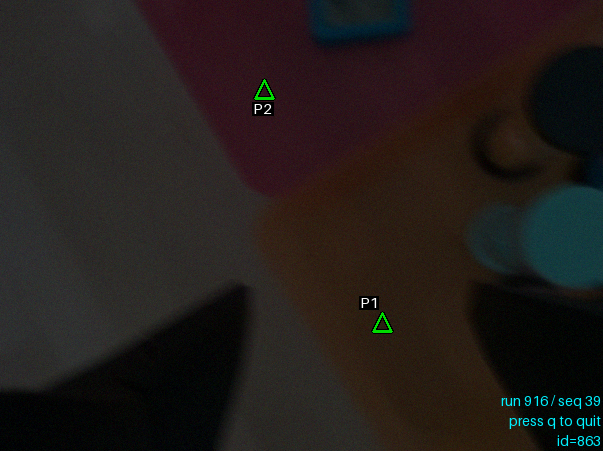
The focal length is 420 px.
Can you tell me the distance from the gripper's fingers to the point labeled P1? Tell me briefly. Around 18.0 centimetres, I'd say.
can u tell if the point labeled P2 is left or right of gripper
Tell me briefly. Left, I think.
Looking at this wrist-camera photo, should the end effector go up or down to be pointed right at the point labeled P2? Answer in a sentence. The gripper should go up.
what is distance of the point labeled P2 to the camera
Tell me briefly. 29.2 centimetres.
